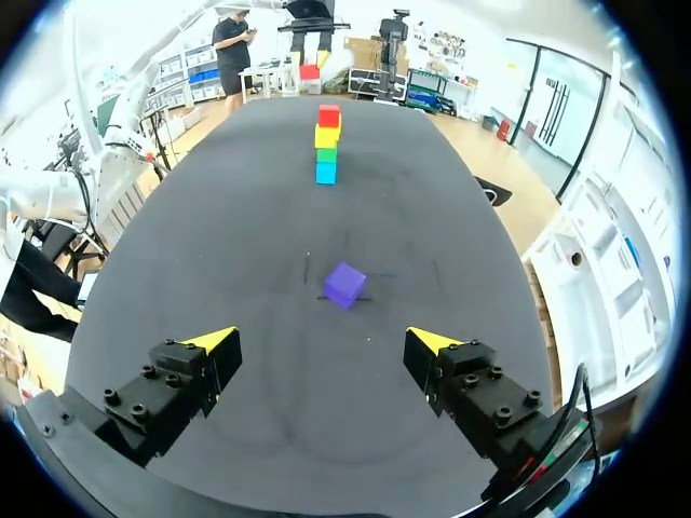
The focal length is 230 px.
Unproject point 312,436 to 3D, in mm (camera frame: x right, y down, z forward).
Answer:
(-17, 159, 149)

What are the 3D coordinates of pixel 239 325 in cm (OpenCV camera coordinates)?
(-9.5, 7.5, 21.2)

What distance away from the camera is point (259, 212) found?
315 mm

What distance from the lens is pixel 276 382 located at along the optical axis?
18.0cm

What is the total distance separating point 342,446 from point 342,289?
148 mm

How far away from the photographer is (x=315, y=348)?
203 millimetres

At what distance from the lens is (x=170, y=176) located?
1.269 ft

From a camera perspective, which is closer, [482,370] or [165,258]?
[482,370]

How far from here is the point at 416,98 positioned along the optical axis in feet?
9.79

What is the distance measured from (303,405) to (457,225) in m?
0.32

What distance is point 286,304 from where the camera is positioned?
230 mm

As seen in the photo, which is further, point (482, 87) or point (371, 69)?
point (482, 87)

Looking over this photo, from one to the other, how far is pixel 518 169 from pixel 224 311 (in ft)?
11.76

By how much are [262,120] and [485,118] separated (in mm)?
4549

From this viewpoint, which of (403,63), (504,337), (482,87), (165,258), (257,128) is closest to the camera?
(504,337)

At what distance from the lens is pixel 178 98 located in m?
3.07

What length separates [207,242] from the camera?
27.8cm

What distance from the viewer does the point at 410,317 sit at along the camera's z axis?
0.22 meters

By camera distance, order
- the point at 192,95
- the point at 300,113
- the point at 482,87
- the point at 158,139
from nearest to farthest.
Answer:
1. the point at 300,113
2. the point at 158,139
3. the point at 482,87
4. the point at 192,95

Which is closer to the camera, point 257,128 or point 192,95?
point 257,128

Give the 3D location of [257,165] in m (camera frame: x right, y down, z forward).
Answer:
(-0.141, -0.164, 0.395)

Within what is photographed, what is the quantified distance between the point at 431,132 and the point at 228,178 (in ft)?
1.83

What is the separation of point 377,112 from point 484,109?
4.43 meters
